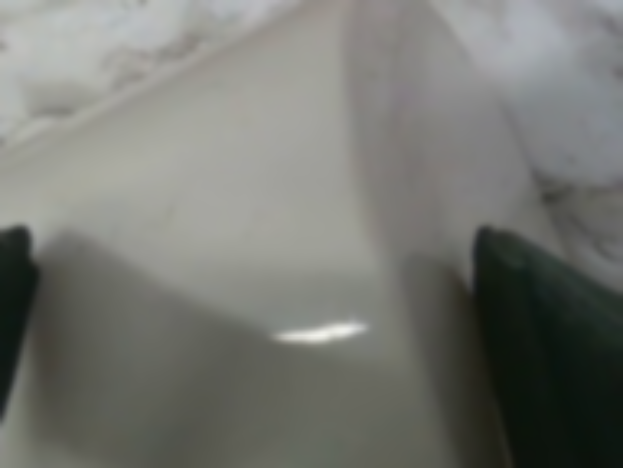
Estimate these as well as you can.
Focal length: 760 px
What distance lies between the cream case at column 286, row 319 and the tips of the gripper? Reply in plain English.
The fingertips are 0.021 metres from the cream case at column 286, row 319.

